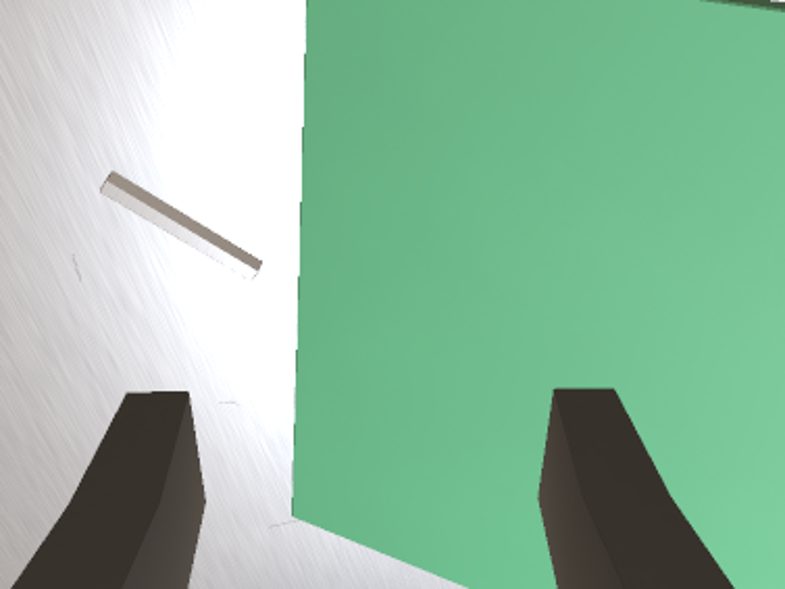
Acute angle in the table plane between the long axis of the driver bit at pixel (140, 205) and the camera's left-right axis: 36 deg
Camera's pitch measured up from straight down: 30 deg
